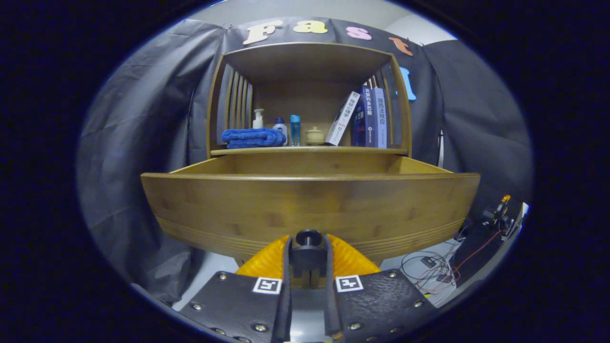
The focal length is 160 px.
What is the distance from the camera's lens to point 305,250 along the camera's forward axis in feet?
0.37

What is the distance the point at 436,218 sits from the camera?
0.479 feet

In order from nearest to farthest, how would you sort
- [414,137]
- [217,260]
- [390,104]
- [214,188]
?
[214,188] < [390,104] < [217,260] < [414,137]

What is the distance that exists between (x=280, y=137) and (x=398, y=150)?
12.56 inches

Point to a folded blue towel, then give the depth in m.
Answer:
(252,137), 0.391 m

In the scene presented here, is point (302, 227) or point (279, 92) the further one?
point (279, 92)

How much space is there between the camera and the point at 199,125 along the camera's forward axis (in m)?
0.62

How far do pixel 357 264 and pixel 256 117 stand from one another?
66.8 centimetres

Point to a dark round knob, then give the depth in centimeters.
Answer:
(309, 238), 13.7 centimeters

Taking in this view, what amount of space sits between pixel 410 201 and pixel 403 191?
1.9 centimetres

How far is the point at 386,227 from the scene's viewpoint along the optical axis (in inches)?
5.81

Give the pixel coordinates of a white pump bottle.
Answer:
(258, 118)

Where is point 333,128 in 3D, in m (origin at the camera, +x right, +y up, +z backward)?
(0.098, 0.218, -0.574)

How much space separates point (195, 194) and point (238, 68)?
569 millimetres

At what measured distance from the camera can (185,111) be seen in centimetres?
56.9

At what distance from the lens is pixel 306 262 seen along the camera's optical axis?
11.1cm

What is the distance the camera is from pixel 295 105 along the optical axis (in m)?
0.65

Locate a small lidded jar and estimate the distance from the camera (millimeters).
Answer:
(314, 136), 575 millimeters

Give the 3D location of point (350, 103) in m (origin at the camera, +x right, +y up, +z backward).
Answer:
(0.155, 0.310, -0.489)

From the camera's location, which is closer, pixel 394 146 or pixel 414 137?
pixel 394 146

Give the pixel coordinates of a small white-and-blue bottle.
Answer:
(280,127)

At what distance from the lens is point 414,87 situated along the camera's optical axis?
627mm

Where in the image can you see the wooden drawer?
[310,205]
